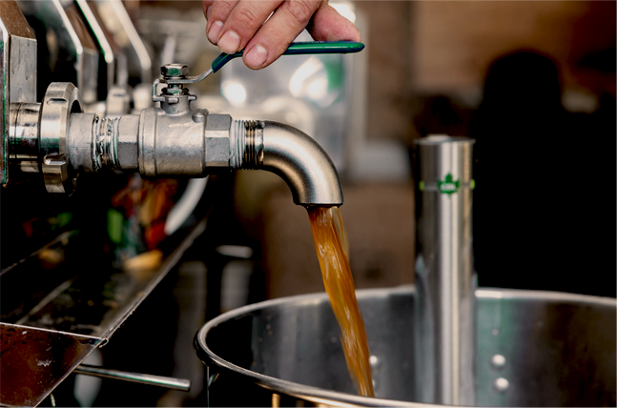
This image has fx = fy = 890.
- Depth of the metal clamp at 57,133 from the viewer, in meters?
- 0.547 meters.
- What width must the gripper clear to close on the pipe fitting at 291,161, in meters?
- 0.032 meters.
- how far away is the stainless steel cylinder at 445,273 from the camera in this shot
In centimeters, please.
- 69.1 centimeters.
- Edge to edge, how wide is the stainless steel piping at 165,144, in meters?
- 0.072 meters.
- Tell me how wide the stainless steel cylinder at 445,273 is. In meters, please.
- 0.044 meters.
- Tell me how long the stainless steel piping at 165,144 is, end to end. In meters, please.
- 0.207 meters.
